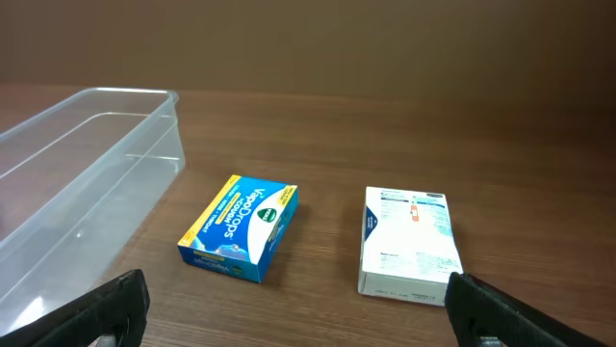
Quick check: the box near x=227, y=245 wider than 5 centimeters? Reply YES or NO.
YES

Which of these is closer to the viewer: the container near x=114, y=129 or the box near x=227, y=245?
the box

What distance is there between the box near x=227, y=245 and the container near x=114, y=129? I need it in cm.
26.1 centimeters

